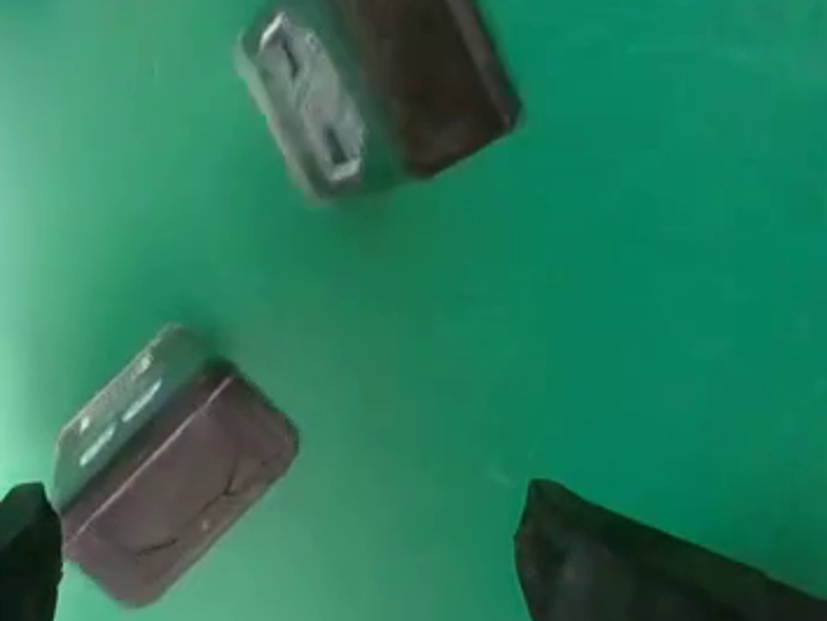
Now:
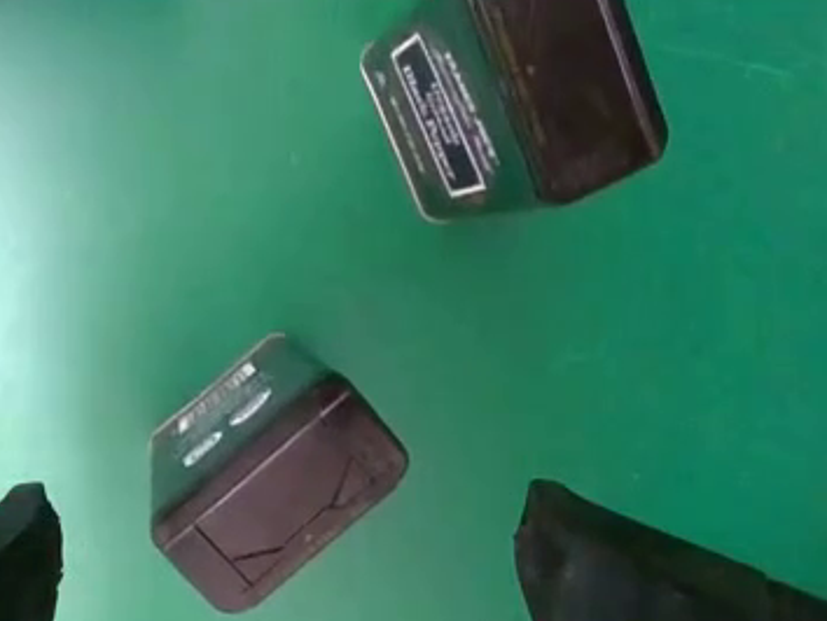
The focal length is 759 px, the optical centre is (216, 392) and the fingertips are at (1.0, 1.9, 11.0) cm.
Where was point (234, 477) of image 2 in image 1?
[126, 472]
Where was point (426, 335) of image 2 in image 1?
[320, 313]
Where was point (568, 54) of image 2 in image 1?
[420, 32]
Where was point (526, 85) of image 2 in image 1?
[384, 64]
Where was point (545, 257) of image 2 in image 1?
[431, 229]
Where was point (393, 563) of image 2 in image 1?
[295, 545]
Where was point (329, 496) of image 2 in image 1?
[223, 483]
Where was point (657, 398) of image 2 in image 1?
[542, 359]
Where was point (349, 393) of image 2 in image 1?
[233, 378]
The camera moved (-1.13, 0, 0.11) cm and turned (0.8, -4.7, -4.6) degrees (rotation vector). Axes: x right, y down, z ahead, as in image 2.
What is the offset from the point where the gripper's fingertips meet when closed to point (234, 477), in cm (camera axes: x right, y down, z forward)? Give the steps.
Match in image 1: (126, 472)
Lens distortion: small
Without the rotation = (126, 472) rotated by (-0.8, 4.7, 4.6) degrees = (182, 477)
Shift in x = 182 - 234 = -52 px
Pixels from centre = 182 - 216 = -34 px
Depth = (focal length * move right - pixels from centre * move ahead) / shift = (759 * (-1.13) - (-34) * 0.11) / (-52) = (-857.67 - (-3.74)) / (-52) = -853.93 / (-52) = 16.4 cm
Right of the camera = (x - centre x) * depth / focal length = (234 - 216) * 16.4 / 759 = 0.4 cm
Down from the camera = (y - centre y) * depth / focal length = (477 - 392) * 16.4 / 759 = 1.8 cm
Offset = (right, down, depth) - fingertips = (0.4, 1.8, 16.4) - (1.0, 1.9, 11.0) = (-0.6, -0.1, 5.4) cm
Between the fingers? no
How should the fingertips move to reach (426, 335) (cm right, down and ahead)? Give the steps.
Match in image 1: (320, 313)
Lens distortion: small
Without the rotation = (320, 313) rotated by (-0.8, 4.7, 4.6) degrees = (390, 334)
Shift in x = 390 - 426 = -36 px
Pixels from centre = 390 - 216 = 174 px
Depth = (focal length * move right - pixels from centre * move ahead) / shift = (759 * (-1.13) - 174 * 0.11) / (-36) = (-857.67 - 19.14) / (-36) = -876.81 / (-36) = 24.4 cm
Right of the camera = (x - centre x) * depth / focal length = (426 - 216) * 24.4 / 759 = 6.8 cm
Down from the camera = (y - centre y) * depth / focal length = (335 - 392) * 24.4 / 759 = -1.8 cm
Offset = (right, down, depth) - fingertips = (6.8, -1.8, 24.4) - (1.0, 1.9, 11.0) = (5.8, -3.7, 13.4) cm
Between the fingers? no
